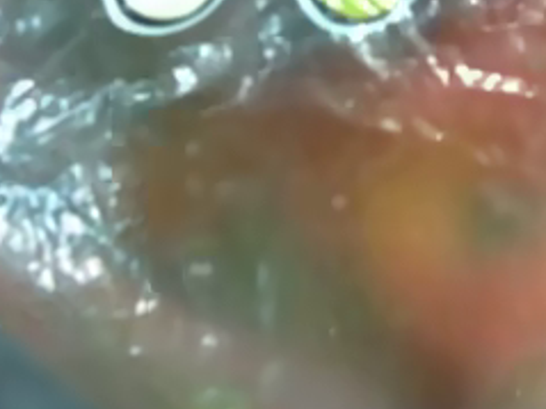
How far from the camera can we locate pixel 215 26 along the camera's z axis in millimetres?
66

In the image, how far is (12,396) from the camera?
0.917ft

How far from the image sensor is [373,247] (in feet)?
0.227

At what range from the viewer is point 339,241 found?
0.227 ft

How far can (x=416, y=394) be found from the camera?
0.070 m

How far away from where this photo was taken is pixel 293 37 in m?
0.066
